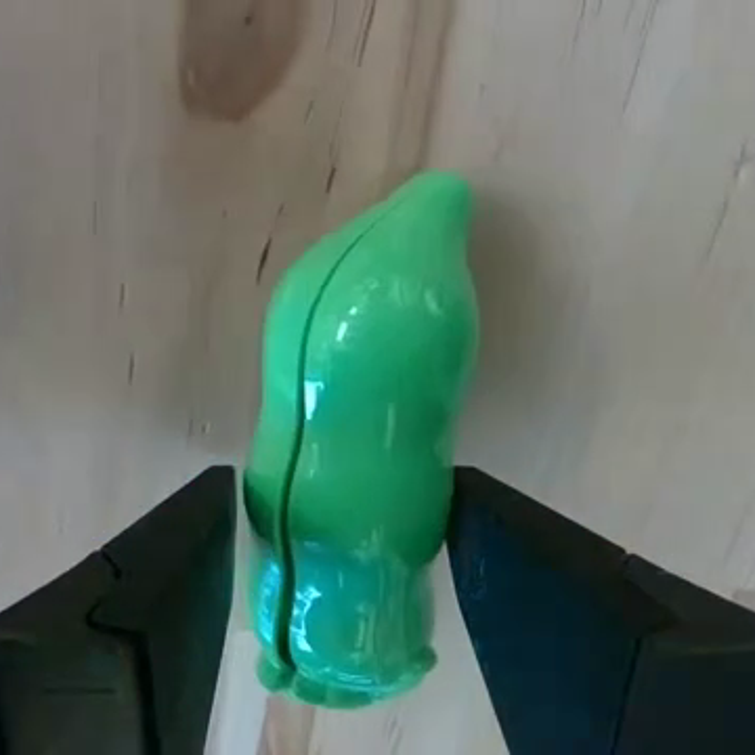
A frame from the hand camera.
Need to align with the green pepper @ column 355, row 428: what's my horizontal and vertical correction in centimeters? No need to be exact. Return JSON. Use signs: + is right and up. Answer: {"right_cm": 0, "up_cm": 2}
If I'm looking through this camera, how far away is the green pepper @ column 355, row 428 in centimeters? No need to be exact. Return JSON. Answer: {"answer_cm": 8}
